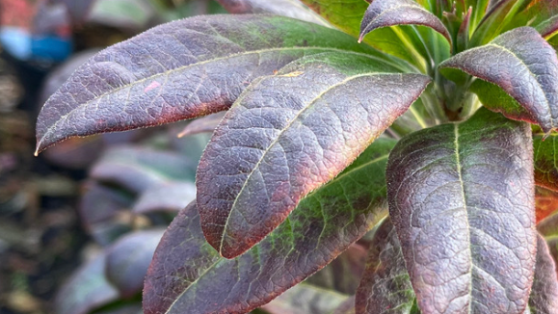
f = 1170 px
true width of the red-tinged leaf at column 181, row 71 (metres):
0.018
measured depth of the red-tinged leaf at column 181, row 71 (metres):
0.233
est. length of the red-tinged leaf at column 181, row 71 (metres):
0.063
